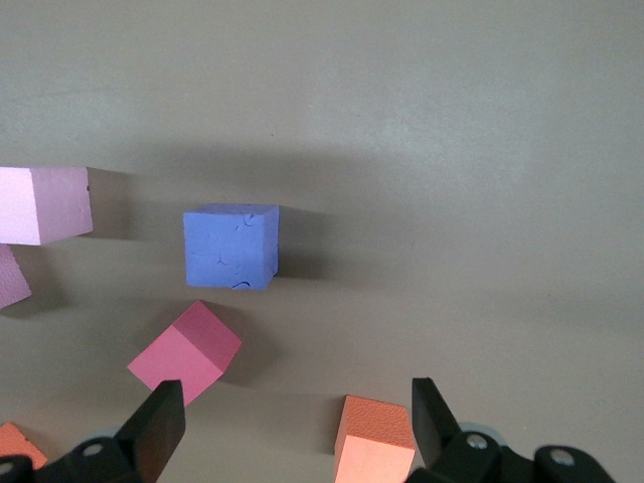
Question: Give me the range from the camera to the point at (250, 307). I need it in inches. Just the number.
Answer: 14.6

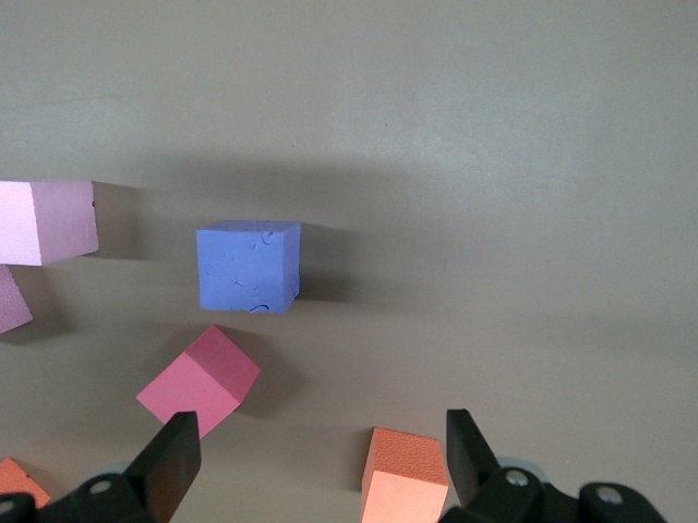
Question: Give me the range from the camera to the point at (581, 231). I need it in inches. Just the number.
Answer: 13.2

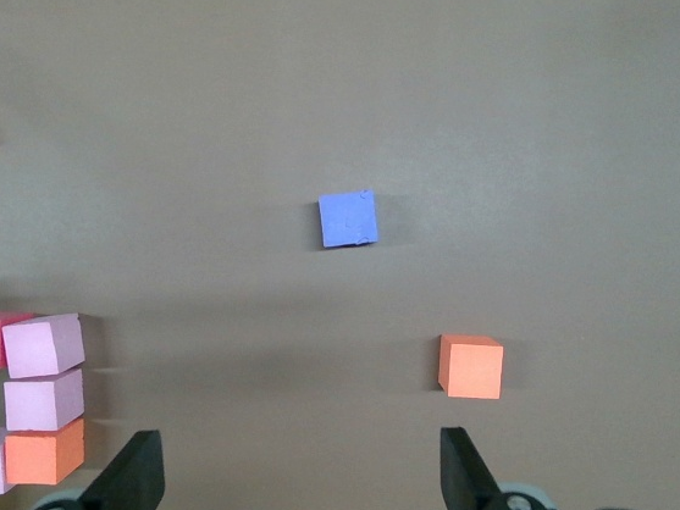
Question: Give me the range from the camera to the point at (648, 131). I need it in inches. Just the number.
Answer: 22.9

